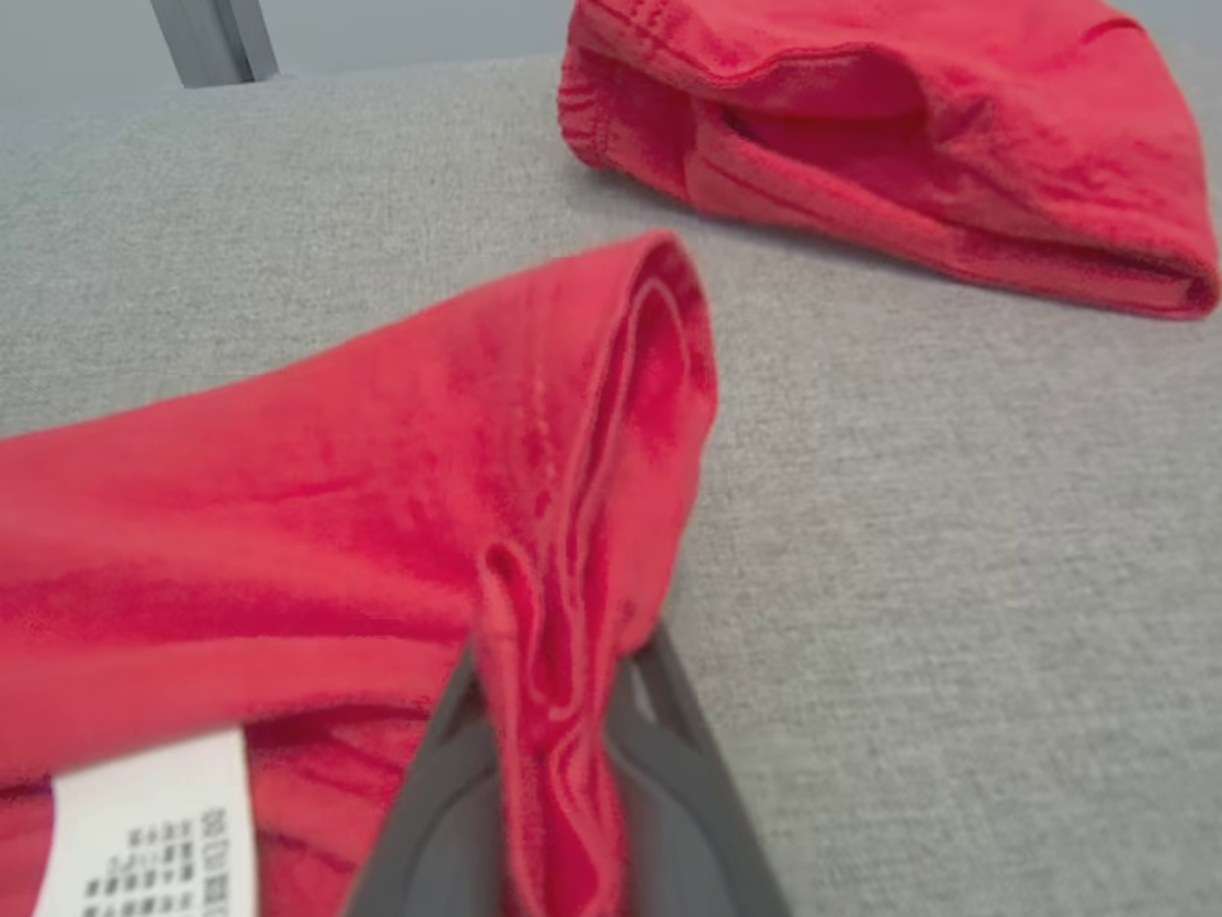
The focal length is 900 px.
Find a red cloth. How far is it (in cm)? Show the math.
Pixel: (886, 100)
Edge pixels: (568, 43), (1203, 164)
Apparent size = √((1203 - 568)² + (164 - 43)²) = 646 px
True size ≈ 14.3 cm
Depth = focal length × true size / apparent size = 900 × 14.3 / 646 = 19.9 cm
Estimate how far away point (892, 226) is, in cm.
19.8
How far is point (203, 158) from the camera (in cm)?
26.5
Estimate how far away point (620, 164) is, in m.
0.223
